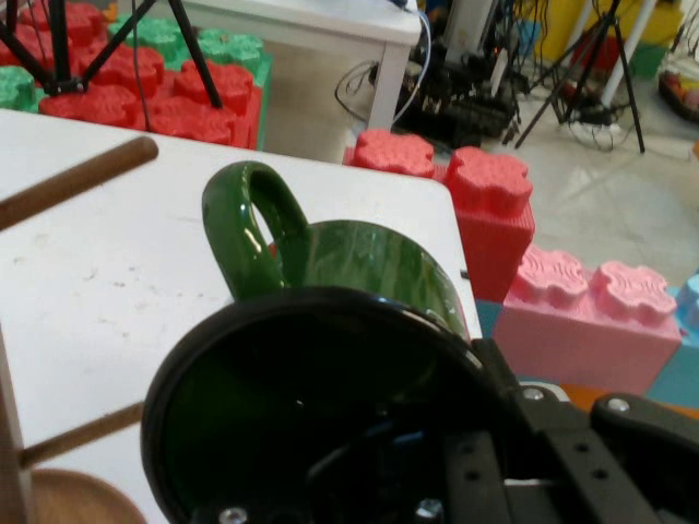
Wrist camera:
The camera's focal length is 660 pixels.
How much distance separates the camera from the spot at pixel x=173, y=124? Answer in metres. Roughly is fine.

0.97 m.

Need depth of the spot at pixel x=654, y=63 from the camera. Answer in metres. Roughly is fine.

3.10 m.

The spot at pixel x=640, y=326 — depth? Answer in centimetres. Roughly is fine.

112 cm.

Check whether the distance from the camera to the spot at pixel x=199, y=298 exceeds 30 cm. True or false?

True.

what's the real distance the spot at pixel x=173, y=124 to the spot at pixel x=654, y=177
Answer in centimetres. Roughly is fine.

197 cm.

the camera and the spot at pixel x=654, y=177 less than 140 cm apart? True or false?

False.

